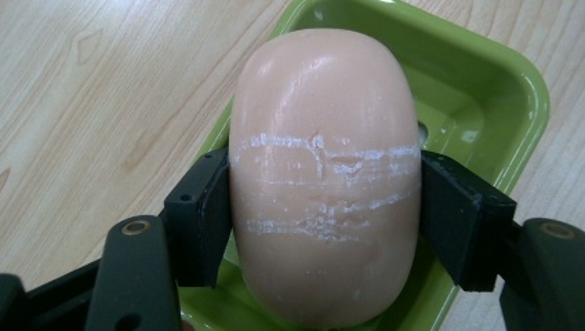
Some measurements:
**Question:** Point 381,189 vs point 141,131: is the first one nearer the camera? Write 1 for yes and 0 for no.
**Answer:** 1

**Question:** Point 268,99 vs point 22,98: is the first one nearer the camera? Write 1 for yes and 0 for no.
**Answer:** 1

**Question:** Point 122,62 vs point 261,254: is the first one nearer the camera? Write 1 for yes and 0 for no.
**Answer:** 0

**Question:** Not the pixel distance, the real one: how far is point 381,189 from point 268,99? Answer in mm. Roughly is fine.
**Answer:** ~36 millimeters

